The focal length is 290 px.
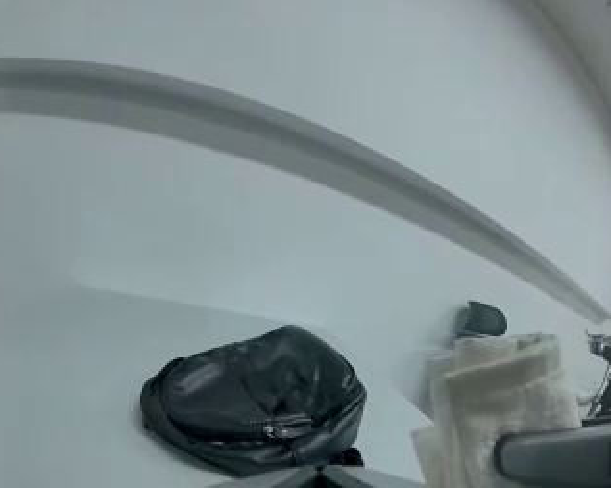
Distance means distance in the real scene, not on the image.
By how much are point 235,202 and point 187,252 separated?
9.79 inches

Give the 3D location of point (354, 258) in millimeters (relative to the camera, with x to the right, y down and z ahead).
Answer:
(207, 57, 1235)

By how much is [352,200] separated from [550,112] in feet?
4.707

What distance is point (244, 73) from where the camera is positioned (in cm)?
92.1

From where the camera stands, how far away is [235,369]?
450 millimetres

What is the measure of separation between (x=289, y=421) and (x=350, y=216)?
3.215 feet

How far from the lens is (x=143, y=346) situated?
58.7 centimetres

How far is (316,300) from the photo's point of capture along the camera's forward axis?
47.03 inches

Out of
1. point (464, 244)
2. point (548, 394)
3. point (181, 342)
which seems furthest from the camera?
point (464, 244)

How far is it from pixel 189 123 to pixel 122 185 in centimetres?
31.1

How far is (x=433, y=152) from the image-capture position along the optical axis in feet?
3.816

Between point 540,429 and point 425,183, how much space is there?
121.1 centimetres

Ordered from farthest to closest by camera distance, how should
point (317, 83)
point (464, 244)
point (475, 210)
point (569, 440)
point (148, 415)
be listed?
point (464, 244) → point (475, 210) → point (317, 83) → point (148, 415) → point (569, 440)

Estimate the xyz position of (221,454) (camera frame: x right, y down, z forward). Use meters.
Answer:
(-0.109, 0.251, 0.287)

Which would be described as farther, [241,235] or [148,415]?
[241,235]

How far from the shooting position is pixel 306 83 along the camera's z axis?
988mm

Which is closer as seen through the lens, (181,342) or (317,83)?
(181,342)

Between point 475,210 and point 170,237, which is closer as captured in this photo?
point 170,237

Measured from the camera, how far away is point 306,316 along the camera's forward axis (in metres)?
1.184

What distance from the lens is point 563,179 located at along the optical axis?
4.952ft

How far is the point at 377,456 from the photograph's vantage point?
38.8cm

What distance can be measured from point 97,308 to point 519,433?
38.18 inches

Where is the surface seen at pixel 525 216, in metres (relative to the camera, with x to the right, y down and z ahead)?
(1.173, -0.217, 1.379)
